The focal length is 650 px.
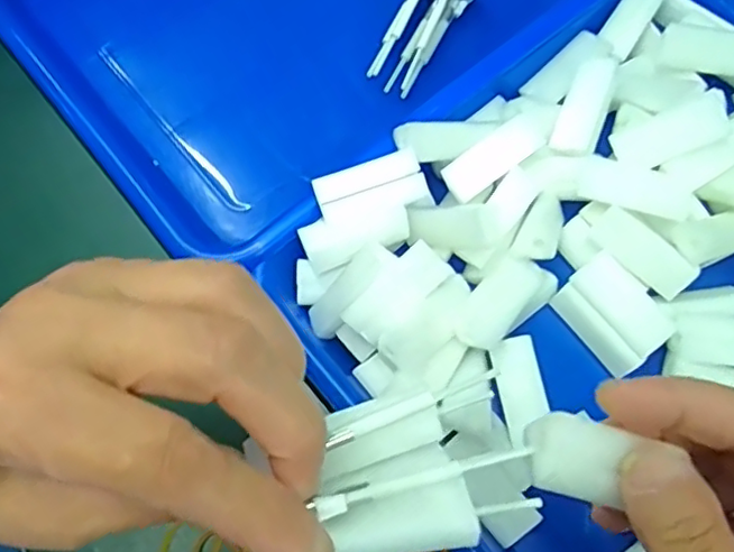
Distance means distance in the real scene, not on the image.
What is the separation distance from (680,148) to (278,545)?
234 mm

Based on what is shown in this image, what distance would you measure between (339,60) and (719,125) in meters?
0.23

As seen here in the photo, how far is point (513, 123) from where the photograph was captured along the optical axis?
285 mm

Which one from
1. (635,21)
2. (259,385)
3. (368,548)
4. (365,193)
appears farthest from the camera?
(635,21)

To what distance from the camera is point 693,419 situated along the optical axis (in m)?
0.17

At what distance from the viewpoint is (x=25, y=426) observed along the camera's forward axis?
0.450ft

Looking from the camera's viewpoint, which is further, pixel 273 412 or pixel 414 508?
pixel 414 508

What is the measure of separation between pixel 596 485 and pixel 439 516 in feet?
0.15

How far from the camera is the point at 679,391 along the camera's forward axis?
173mm

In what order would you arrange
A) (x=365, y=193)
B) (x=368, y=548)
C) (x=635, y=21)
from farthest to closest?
(x=635, y=21) > (x=365, y=193) > (x=368, y=548)

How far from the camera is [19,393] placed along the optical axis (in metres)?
0.14

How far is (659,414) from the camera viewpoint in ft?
0.57

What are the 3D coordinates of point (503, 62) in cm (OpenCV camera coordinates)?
(6.5, -10.2, 30.8)

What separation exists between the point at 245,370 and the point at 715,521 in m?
0.12

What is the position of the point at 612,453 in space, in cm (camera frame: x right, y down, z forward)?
(6.7, 4.8, 17.6)

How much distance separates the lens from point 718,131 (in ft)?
0.89

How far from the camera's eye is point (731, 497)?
19.6cm

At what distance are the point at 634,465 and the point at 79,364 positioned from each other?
143 millimetres

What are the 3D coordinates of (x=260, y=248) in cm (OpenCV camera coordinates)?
(-4.6, -1.2, 28.4)

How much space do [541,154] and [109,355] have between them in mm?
222

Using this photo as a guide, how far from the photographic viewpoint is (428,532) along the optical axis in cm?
16.9

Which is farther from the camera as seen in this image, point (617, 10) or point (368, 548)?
point (617, 10)

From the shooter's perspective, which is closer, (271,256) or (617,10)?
(271,256)
